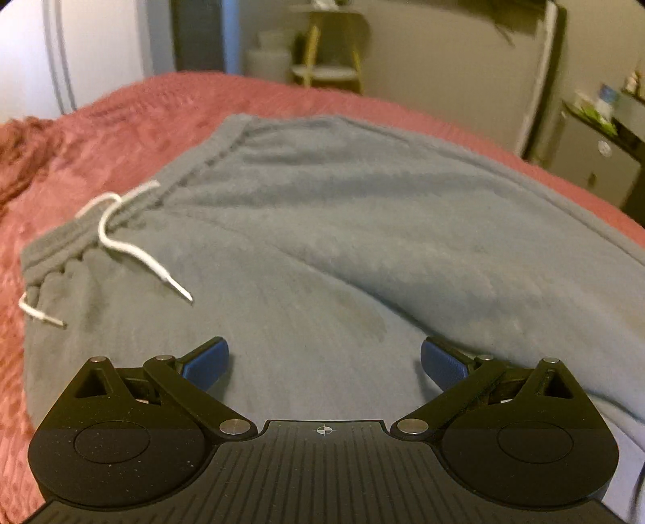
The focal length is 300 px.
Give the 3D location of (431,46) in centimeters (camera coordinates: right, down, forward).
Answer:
(56.8, -118.5, 121.5)

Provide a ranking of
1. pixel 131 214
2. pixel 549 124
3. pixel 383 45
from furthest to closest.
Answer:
pixel 383 45, pixel 549 124, pixel 131 214

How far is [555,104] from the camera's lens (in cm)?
81.5

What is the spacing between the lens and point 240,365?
0.480 feet

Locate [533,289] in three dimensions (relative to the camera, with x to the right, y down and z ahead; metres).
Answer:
(0.129, 0.016, 0.152)

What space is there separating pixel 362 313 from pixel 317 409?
57mm

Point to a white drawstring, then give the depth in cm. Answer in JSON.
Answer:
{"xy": [130, 249], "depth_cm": 17.3}

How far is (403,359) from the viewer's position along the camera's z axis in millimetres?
146

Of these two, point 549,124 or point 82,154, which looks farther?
point 549,124

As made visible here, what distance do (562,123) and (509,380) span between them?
1.25 m

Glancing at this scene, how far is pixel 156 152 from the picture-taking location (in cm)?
31.8

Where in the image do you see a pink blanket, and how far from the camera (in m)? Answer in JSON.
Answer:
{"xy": [133, 121], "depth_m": 0.389}

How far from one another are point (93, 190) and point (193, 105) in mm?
240

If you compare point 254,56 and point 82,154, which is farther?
point 254,56

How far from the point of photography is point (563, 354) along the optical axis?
127 mm

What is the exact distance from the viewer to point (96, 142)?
348mm

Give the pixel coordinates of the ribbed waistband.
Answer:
[69, 238]

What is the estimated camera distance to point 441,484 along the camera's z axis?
4.1 cm

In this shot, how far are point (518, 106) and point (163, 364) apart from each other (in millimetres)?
1662

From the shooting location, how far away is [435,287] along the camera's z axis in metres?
0.17
